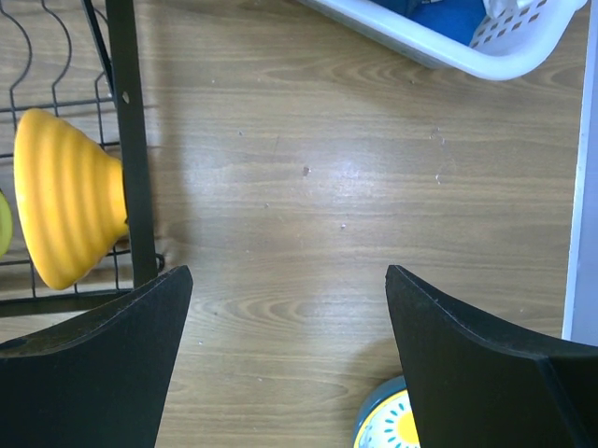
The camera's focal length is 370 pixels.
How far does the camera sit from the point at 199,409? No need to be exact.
About 340 millimeters
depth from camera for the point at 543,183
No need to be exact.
About 329 millimeters
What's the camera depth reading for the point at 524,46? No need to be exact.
About 220 millimeters
